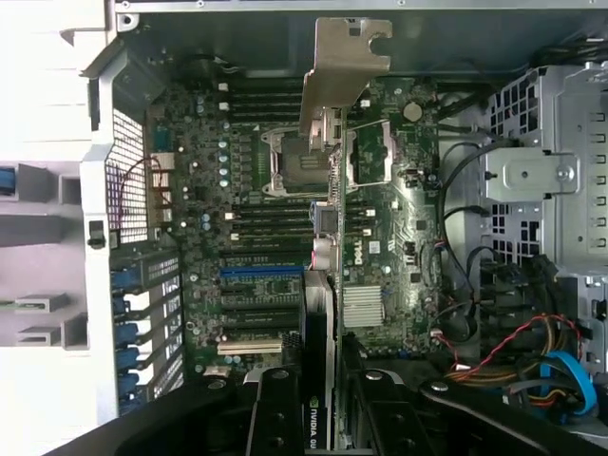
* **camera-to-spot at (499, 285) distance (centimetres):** 34.2
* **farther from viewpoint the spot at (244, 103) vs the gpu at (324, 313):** spot at (244, 103)
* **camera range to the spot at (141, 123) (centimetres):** 35.6
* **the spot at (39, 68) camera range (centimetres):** 41.0
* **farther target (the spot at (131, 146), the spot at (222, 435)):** spot at (131, 146)
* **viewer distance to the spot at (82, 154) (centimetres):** 41.6
